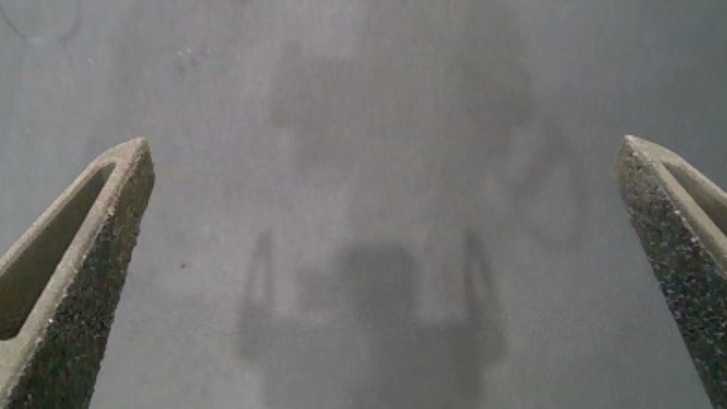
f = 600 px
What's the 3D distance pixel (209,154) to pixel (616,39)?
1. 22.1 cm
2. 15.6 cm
1.

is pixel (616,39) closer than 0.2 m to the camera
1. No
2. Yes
1.

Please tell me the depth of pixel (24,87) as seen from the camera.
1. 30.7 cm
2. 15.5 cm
1.

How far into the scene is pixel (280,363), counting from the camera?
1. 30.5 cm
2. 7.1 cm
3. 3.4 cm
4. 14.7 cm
1.

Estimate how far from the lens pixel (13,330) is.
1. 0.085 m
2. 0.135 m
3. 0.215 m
1.

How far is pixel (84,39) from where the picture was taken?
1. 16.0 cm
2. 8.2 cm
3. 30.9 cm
3.

